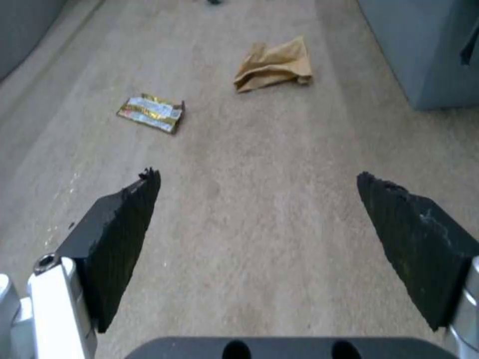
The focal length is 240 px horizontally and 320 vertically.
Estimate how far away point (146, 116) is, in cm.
60.1
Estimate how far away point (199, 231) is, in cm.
40.9
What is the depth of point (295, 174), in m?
0.439
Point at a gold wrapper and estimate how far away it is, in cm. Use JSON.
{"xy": [151, 113], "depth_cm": 60.4}
